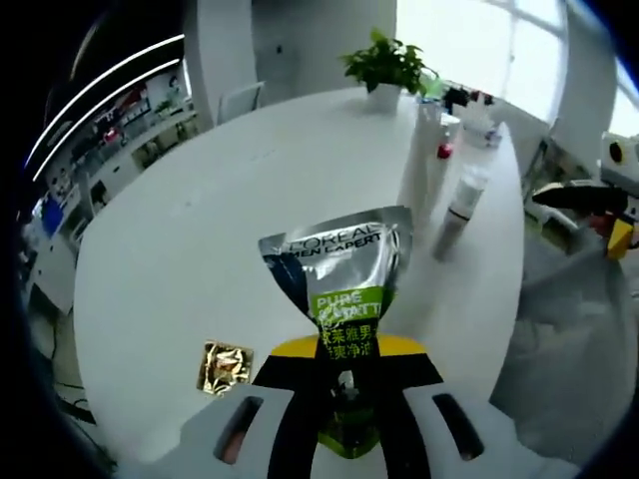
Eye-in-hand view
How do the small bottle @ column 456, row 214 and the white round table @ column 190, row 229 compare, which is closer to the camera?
The small bottle
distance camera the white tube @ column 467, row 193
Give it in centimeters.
~18 cm
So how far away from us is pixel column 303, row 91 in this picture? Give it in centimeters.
~229 cm
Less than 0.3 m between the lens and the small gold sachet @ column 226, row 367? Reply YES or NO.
YES
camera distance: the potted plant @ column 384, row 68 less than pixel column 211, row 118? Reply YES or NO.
YES
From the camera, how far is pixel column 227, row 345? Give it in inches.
~8 in
